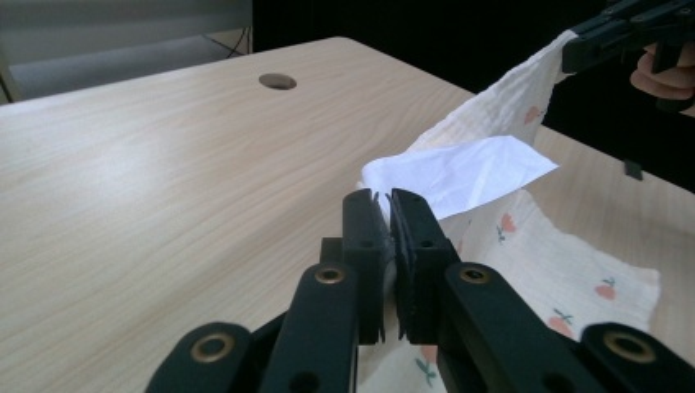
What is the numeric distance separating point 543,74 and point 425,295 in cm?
21.0

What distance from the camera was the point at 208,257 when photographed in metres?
0.243

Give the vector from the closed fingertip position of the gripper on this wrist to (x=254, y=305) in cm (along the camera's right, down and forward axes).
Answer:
(-6.8, 6.1, 11.0)

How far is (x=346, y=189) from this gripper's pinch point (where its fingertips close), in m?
0.215

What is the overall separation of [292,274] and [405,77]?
1.366 ft

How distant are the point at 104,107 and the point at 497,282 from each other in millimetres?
401

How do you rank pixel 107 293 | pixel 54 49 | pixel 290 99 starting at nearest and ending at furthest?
1. pixel 107 293
2. pixel 290 99
3. pixel 54 49

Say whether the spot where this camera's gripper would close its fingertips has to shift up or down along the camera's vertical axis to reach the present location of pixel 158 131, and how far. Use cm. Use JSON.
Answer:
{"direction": "up", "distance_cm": 6.9}

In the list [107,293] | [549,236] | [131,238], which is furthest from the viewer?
[549,236]

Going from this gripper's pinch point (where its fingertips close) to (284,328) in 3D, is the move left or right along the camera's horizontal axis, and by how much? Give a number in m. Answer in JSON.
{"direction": "left", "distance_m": 0.020}

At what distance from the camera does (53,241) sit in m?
0.229

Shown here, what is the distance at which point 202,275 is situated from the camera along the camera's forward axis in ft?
0.761

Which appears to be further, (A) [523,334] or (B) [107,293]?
(B) [107,293]

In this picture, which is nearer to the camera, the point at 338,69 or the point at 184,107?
the point at 184,107

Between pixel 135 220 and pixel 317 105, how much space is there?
0.251m

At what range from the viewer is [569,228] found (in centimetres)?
34.8

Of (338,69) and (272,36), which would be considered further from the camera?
(272,36)

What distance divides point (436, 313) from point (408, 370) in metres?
0.155

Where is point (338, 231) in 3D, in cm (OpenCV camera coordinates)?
(-0.7, 2.8, 28.5)

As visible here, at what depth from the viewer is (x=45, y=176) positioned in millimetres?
268

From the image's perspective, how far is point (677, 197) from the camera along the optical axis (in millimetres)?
438

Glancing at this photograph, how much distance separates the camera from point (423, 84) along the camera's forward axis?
1.819ft

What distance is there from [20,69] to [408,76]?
54.43 inches

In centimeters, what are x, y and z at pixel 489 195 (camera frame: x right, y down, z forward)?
(5.4, 0.0, 13.5)

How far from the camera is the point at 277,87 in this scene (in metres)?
0.451

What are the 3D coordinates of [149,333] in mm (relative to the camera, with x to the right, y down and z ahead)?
(-111, 77, 198)

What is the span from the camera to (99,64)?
4.541 feet
